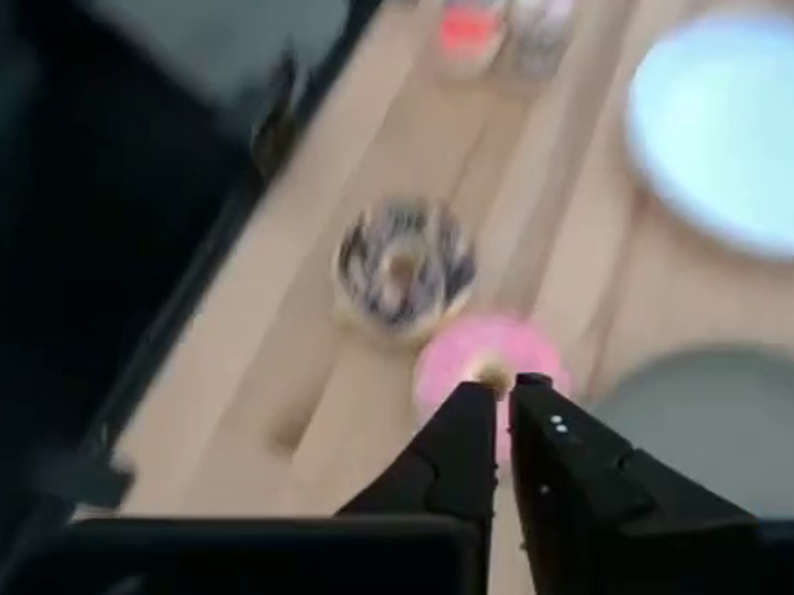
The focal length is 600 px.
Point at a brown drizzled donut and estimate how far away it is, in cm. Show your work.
Pixel: (402, 263)
Opposite edges: (351, 318), (453, 216)
Span in pixels = sqrt((453 - 351)^2 + (318 - 216)^2) = 144 px
Physical span ≈ 8.7 cm
Depth = focal length * physical span / span in pixels = 600 * 8.7 / 144 = 36.2 cm
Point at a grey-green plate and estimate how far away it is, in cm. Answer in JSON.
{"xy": [763, 427], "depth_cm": 32.1}
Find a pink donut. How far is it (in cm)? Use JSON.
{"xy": [491, 347], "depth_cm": 31.2}
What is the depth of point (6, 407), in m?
0.322
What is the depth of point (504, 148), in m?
0.401
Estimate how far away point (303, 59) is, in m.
0.433
